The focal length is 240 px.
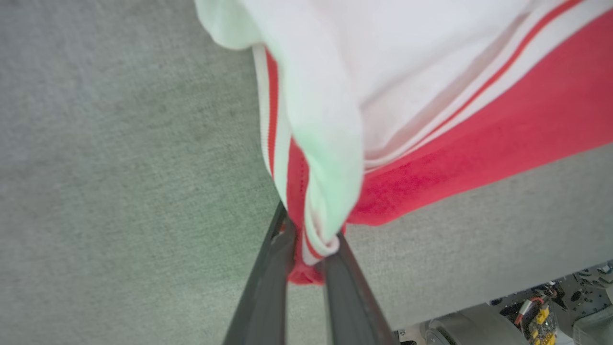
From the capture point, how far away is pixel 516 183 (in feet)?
0.38

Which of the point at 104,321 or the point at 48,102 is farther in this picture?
the point at 104,321

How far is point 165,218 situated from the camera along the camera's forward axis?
11.1cm

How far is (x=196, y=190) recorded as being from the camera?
106 mm

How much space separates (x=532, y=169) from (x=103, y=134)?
0.664 feet

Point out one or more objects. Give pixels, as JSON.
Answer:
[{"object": "white panel", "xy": [335, 158]}]

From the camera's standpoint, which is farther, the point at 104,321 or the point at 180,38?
the point at 104,321

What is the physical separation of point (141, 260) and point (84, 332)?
71 mm

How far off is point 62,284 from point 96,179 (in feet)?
0.24

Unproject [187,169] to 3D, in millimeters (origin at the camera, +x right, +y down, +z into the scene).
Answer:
(-51, 2, 103)

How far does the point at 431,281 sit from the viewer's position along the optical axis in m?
0.14

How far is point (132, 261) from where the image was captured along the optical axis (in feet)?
0.39

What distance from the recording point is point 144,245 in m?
0.12

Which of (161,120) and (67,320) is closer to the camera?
(161,120)

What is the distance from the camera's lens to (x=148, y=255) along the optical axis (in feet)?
0.39

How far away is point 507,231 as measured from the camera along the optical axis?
126mm

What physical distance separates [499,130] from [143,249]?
178mm

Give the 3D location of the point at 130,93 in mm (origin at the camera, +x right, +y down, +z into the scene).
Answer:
(-69, -29, 93)
